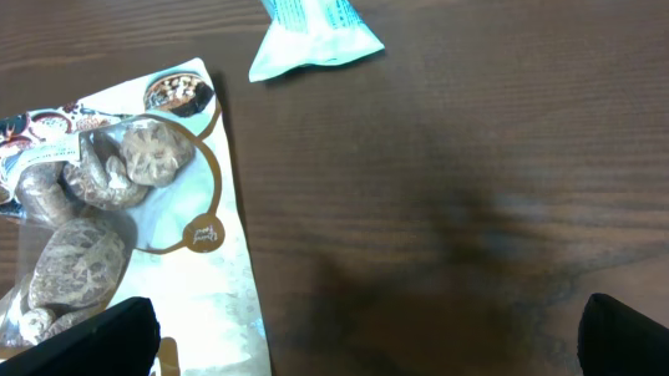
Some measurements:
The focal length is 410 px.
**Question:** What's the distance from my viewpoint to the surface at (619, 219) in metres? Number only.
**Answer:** 0.190

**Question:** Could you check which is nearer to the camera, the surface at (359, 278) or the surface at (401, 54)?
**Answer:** surface at (359, 278)

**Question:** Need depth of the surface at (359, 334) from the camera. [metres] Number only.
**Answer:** 0.196

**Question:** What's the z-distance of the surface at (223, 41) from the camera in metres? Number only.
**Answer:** 0.315

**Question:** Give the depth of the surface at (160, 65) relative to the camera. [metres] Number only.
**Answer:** 0.320

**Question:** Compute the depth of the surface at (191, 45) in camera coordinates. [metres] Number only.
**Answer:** 0.321

